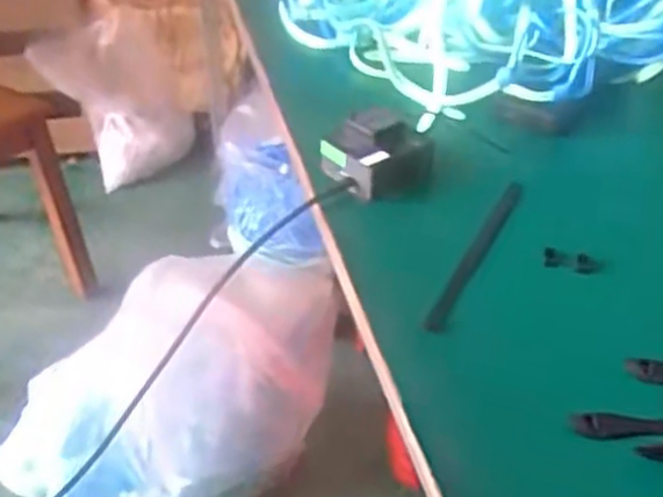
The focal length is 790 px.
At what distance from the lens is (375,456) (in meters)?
1.280

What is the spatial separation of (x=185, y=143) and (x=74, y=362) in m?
1.052

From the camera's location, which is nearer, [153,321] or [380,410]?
[153,321]

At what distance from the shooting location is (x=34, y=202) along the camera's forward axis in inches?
76.53

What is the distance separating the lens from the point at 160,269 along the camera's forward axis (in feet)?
4.124

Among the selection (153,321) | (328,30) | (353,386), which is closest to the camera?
(328,30)

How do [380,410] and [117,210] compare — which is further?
[117,210]

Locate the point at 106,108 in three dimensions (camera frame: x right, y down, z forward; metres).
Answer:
(-0.590, -0.367, 2.081)

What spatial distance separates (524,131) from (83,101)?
1581 millimetres

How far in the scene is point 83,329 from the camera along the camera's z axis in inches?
64.84

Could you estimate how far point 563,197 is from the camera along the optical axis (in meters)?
0.814

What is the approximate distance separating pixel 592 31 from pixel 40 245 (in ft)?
4.649

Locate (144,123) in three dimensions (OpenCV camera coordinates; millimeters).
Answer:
(-492, -329, 2089)

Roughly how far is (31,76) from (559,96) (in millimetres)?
1632

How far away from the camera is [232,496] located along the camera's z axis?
117.3 cm

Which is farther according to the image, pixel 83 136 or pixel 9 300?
pixel 83 136

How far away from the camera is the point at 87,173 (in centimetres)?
208.1

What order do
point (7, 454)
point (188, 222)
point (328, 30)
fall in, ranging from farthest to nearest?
1. point (188, 222)
2. point (7, 454)
3. point (328, 30)

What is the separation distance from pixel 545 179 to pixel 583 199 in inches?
2.09

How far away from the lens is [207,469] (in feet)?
3.696

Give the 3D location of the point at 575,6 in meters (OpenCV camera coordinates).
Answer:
(0.249, -0.247, 0.802)

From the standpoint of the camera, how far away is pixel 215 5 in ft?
6.911

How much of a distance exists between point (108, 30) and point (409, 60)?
1337 mm
